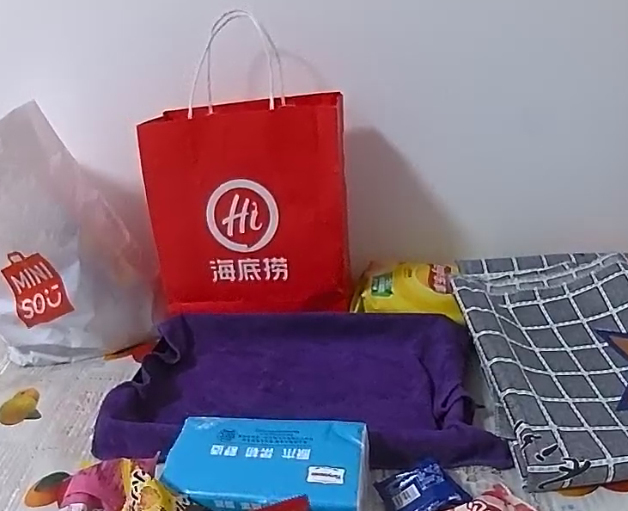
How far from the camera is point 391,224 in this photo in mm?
704

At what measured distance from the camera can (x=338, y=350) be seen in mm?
588

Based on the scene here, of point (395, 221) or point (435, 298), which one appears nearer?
point (435, 298)

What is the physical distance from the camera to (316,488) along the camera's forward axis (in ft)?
1.108

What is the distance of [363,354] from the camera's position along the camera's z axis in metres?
0.575

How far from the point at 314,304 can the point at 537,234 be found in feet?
1.066

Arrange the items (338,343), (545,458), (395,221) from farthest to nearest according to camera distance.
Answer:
(395,221), (338,343), (545,458)

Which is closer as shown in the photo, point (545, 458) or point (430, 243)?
point (545, 458)

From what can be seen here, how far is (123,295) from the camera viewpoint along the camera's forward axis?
627mm

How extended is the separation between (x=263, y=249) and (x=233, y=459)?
27.9cm

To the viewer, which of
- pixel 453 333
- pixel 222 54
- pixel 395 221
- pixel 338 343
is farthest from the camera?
pixel 395 221

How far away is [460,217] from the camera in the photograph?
27.23 inches

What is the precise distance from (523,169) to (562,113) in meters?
0.095

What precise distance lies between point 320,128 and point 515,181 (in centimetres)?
29.1

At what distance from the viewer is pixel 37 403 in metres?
0.558

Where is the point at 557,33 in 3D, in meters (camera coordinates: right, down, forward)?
(0.288, -0.301, 0.589)

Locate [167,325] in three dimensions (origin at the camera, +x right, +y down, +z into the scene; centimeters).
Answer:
(-17.7, 7.6, 61.6)

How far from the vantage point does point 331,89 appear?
650mm

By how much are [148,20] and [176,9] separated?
0.041m

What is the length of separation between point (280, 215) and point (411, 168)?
19.8 cm

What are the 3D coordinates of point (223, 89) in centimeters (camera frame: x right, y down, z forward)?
(-12.3, -21.6, 66.0)

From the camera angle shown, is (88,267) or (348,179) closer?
(88,267)

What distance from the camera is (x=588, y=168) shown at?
646 mm
